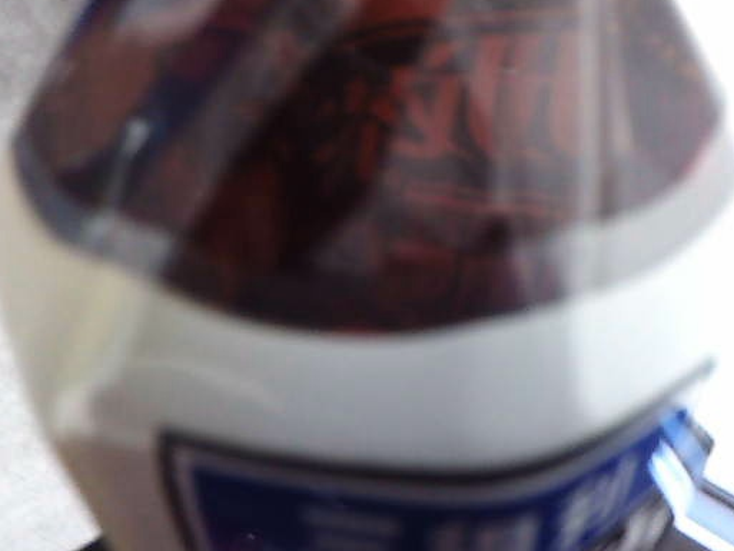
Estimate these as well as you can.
Tell me the depth offset from the spot at pixel <99, 431> to the spot at pixel <10, 62>. Give it in m. -> about 0.080 meters
Estimate, in the real 3D scene, the distance from the spot at pixel <354, 434> to the spot at pixel <10, 62>. Give it in m. -> about 0.161 meters
whether the spot at pixel <19, 163> is farther from the viewer than the spot at pixel <156, 514> -> yes
